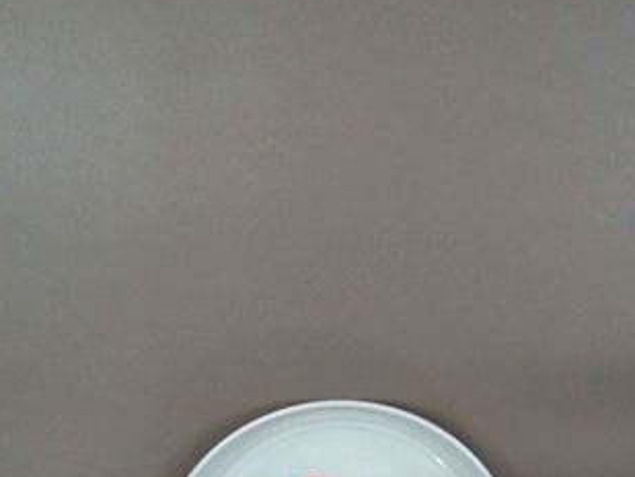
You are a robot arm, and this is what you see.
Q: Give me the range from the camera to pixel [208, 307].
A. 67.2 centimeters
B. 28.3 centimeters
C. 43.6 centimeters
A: C
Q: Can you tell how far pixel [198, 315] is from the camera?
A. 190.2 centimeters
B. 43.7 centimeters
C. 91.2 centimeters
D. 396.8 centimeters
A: B
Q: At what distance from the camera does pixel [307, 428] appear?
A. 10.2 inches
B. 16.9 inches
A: B
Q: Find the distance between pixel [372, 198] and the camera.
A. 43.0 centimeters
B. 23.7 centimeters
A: A
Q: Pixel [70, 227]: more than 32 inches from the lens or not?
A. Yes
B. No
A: B
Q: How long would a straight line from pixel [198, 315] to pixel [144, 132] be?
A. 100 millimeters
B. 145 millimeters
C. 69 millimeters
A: A
